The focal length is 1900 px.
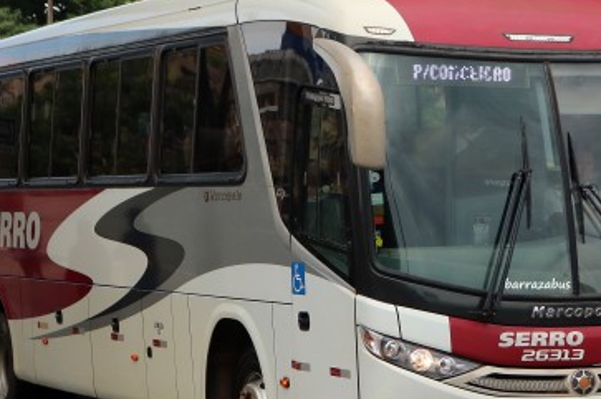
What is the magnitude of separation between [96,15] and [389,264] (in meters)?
5.59

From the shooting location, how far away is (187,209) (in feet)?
41.5

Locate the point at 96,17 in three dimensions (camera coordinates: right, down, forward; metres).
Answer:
(-1.60, -1.43, 15.01)

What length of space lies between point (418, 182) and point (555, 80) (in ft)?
3.44

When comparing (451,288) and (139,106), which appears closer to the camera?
(451,288)

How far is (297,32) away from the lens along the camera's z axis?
1119cm

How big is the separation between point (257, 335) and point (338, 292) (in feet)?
3.84

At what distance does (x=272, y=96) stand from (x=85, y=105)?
370 cm

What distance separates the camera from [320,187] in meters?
10.8

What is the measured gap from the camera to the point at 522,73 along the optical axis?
10741 mm

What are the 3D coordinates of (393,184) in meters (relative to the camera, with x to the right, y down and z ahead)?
(0.51, -0.08, 10.40)

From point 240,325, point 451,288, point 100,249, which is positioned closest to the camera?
point 451,288

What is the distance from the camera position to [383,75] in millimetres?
10559

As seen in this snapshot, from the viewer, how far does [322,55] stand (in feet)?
35.3

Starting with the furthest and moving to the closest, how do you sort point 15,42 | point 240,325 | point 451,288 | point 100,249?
point 15,42
point 100,249
point 240,325
point 451,288

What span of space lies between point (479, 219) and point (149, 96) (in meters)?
3.89

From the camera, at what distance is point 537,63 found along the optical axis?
10786mm

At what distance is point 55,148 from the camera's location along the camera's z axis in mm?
15352

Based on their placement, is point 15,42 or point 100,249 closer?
point 100,249

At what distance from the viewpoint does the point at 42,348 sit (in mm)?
15406

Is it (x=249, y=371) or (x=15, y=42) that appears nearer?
(x=249, y=371)

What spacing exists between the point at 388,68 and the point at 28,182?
5985mm

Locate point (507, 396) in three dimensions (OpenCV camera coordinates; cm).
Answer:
(111, 105, 1012)
